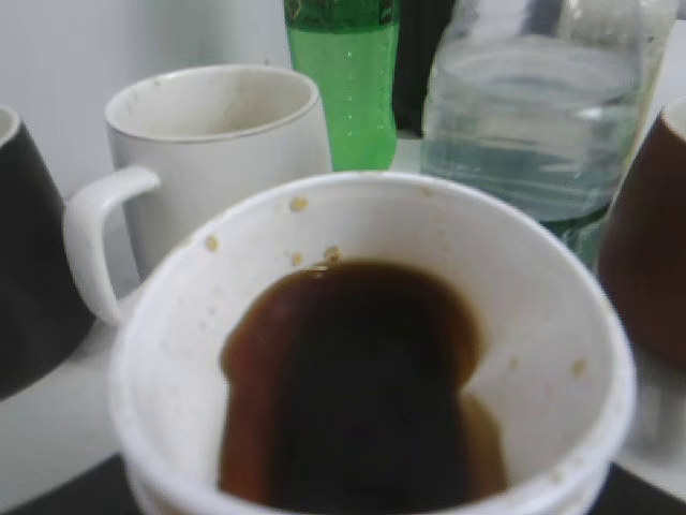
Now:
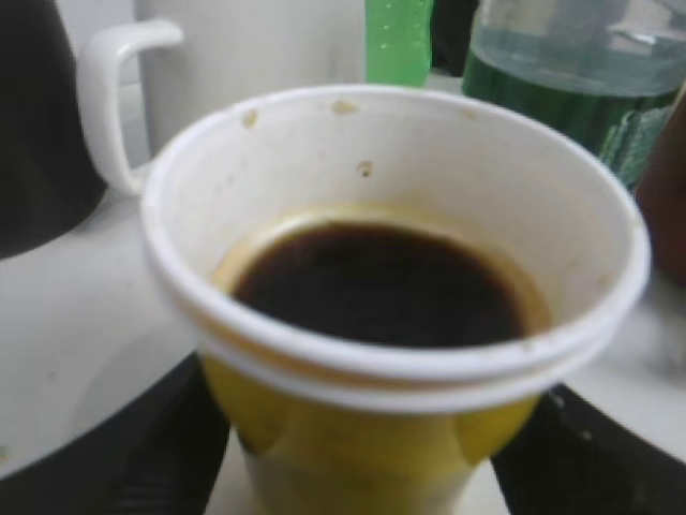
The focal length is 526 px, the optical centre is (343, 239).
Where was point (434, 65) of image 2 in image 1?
[401, 129]
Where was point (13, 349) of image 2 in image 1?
[24, 495]
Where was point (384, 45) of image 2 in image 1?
[350, 133]
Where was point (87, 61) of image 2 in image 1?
[72, 219]
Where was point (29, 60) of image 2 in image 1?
[17, 214]
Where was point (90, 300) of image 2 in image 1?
[91, 434]
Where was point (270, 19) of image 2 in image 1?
[239, 157]
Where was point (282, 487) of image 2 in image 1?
out of view
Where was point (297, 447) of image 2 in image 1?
out of view
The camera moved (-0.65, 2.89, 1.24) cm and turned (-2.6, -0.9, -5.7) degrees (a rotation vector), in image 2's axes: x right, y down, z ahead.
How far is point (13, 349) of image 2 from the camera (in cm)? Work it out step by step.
Same point in image 1: (24, 495)
Lens distortion: small
With the camera's turn undone = (24, 495) rotated by (2.6, 0.9, 5.7) degrees = (19, 433)
Parallax in y = 433 − 349 = 84 px
Pixels from centre = 433 − 239 = 194 px
Depth = (focal length × move down − pixels from centre × move ahead) ÷ parallax = (526 × 2.89 − 194 × 1.24) ÷ 84 = (1520.14 − 240.56) ÷ 84 = 1279.58 ÷ 84 = 15.2 cm
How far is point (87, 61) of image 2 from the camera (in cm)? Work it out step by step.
Same point in image 1: (72, 219)
Lens distortion: small
With the camera's turn undone = (72, 219) rotated by (2.6, 0.9, 5.7) degrees = (86, 169)
Parallax in y = 169 − 61 = 108 px
Pixels from centre = 169 − 239 = -70 px
Depth = (focal length × move down − pixels from centre × move ahead) ÷ parallax = (526 × 2.89 − (-70) × 1.24) ÷ 108 = (1520.14 − (-86.8)) ÷ 108 = 1606.94 ÷ 108 = 14.9 cm
